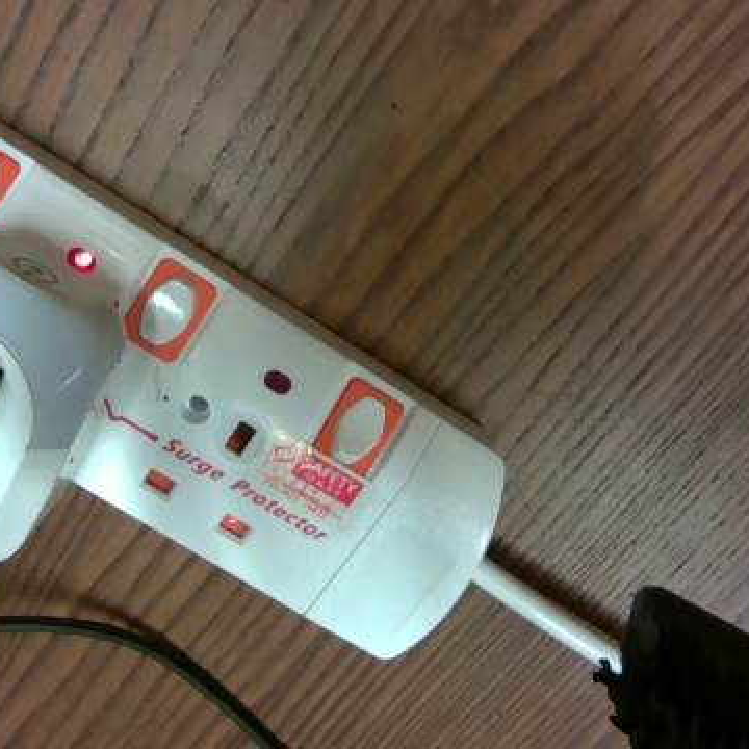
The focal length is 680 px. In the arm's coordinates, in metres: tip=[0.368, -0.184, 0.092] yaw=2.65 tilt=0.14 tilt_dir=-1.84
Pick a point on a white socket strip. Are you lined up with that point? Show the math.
White socket strip: pixel (261, 444)
Spot straight below the gripper: (311, 429)
Gap right in the image ≈ -0.013 m
Gap up in the image ≈ -0.003 m
Image right, in the arm's axes = (cos(yaw), sin(yaw)) = (cos(2.65), sin(2.65)) = (-0.882, 0.472)
Image up, in the arm's axes = (-sin(yaw), cos(yaw)) = (-0.472, -0.882)
Move = gap right × image right + gap up × image up = -0.013 × (-0.882, 0.472) + (-0.003) × (-0.472, -0.882) = (0.013, -0.003) m
Target = tip + move = (0.368, -0.184) + (0.013, -0.003) = (0.381, -0.187) m
Distance to move = √(0.013² + (-0.003)²) = 0.013 m
Lined up (within 0.02 m)? 0.013 < 0.02, so yes
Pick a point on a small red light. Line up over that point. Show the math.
Small red light: pixel (82, 259)
Spot straight below the gripper: (311, 429)
Gap right in the image ≈ -0.055 m
Gap up in the image ≈ 0.041 m
Image right, in the arm's axes = (cos(yaw), sin(yaw)) = (cos(2.65), sin(2.65)) = (-0.882, 0.472)
Image up, in the arm's axes = (-sin(yaw), cos(yaw)) = (-0.472, -0.882)
Move = gap right × image right + gap up × image up = -0.055 × (-0.882, 0.472) + 0.041 × (-0.472, -0.882) = (0.029, -0.062) m
Target = tip + move = (0.368, -0.184) + (0.029, -0.062) = (0.397, -0.246) m
Distance to move = √(0.029² + (-0.062)²) = 0.068 m
Already lined up (within 0.02 m)? 0.068 ≥ 0.02, so no
